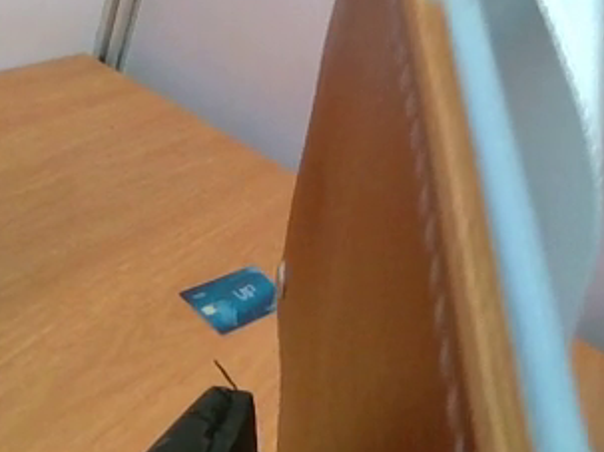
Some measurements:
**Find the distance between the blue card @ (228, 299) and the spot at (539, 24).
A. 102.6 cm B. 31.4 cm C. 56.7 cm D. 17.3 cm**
C

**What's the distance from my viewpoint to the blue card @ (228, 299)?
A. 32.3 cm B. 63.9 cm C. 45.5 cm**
B

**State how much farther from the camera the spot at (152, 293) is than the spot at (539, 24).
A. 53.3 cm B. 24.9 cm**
A

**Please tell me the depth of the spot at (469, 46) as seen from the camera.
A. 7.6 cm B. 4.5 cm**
A

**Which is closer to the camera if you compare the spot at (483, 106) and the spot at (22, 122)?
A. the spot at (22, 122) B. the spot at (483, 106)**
B

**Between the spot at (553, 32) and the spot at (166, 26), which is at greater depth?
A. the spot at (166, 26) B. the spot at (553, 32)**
A

